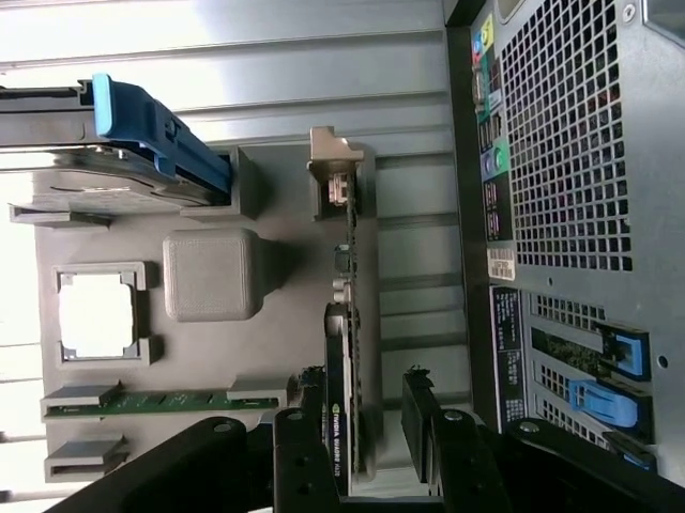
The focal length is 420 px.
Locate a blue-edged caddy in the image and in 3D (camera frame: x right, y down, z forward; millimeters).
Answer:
(150,128), at (-56, -39, 122)

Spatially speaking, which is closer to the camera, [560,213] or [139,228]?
[560,213]

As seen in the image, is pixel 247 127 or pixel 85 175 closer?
pixel 85 175

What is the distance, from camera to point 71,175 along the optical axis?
5.38 inches

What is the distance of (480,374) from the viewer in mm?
264

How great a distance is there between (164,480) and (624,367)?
13.9cm

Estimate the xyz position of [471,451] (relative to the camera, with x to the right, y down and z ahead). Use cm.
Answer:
(2.7, 4.0, 8.8)

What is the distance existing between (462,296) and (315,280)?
0.318 feet

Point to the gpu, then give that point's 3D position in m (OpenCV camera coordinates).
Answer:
[346,321], at (0.002, 0.028, 0.199)

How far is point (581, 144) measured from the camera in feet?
0.515

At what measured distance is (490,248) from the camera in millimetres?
254

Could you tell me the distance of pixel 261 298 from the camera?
14.1cm

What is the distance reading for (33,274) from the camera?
0.273 m

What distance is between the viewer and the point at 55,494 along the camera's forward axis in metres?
0.281

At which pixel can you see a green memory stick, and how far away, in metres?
(161, 403), 0.252 metres

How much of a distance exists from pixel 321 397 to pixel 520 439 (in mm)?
55

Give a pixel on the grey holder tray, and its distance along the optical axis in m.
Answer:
(213, 213), 0.230 m

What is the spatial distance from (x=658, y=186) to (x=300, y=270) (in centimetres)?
19.4

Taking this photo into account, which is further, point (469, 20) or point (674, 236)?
point (469, 20)

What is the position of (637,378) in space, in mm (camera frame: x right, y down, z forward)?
(94, 37, 132)

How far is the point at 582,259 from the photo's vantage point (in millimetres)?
164
